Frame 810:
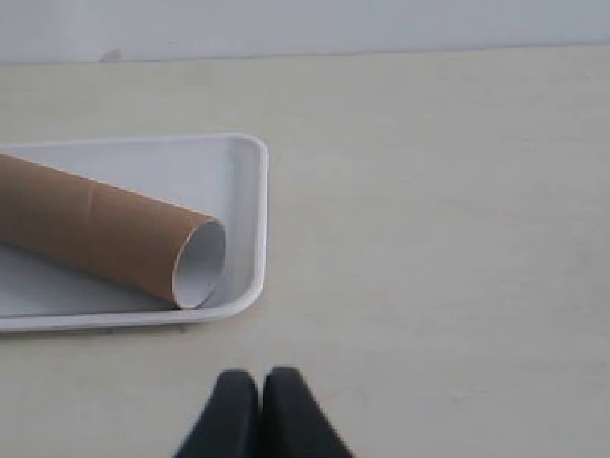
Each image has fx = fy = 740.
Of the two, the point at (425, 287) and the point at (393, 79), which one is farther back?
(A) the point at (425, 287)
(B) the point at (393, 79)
B
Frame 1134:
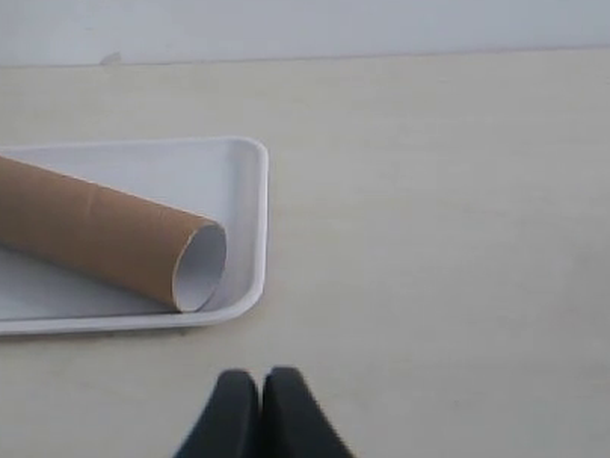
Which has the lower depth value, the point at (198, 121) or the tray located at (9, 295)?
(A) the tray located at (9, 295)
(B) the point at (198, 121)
A
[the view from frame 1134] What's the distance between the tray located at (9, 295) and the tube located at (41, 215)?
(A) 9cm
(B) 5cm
B
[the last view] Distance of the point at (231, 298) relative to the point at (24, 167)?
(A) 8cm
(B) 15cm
B
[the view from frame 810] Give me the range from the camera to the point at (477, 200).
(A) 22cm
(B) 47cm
B
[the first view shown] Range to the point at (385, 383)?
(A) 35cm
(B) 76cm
A
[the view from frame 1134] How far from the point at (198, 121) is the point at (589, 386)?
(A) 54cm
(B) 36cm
B
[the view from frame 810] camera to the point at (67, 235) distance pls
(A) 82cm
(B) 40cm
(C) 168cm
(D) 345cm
B
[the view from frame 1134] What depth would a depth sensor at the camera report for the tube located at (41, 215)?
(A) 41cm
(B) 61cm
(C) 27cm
A
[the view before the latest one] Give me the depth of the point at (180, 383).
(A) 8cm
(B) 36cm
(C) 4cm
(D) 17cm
B
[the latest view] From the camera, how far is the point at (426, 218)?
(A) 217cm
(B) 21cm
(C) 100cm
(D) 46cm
D
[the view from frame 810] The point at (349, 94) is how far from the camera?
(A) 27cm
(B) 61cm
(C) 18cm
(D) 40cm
B
